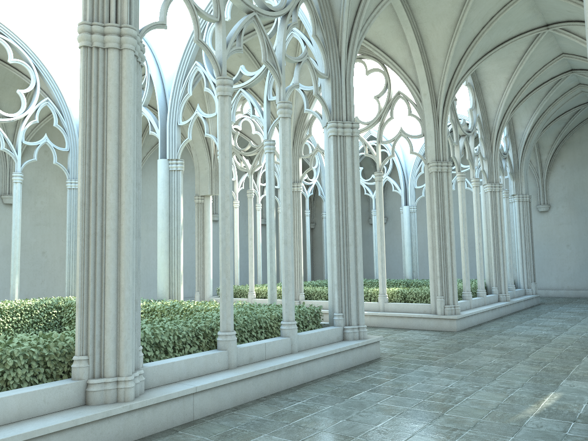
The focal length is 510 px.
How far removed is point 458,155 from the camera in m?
14.1

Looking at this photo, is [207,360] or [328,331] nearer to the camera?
[207,360]

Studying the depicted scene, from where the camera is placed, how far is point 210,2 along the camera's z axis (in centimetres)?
1102

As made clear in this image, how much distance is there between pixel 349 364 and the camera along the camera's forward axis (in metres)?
7.96

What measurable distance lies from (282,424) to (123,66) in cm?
396

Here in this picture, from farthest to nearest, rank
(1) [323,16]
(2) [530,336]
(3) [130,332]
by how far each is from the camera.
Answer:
(2) [530,336], (1) [323,16], (3) [130,332]

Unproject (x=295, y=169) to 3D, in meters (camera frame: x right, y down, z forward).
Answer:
(0.04, -1.55, 15.31)

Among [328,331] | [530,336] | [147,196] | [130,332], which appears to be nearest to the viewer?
[130,332]

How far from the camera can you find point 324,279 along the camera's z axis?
938 inches

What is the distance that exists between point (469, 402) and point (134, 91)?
5.06 meters

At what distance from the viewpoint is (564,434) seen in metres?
4.71

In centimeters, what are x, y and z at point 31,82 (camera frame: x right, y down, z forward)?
(-679, -356, 1318)

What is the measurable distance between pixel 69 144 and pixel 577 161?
20170 mm

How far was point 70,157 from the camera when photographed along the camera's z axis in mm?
13865

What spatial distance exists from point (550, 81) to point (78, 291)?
54.4ft

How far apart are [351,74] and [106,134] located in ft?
16.9

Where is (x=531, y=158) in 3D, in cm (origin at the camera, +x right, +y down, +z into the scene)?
(1064, -277, 2282)

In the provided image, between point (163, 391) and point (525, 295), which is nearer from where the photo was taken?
point (163, 391)

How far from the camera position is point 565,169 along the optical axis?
73.3ft

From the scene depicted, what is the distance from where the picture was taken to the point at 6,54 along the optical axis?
1373 cm

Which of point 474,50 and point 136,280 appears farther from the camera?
point 474,50

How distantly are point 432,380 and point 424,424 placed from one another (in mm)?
1945

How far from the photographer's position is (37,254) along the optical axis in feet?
56.2
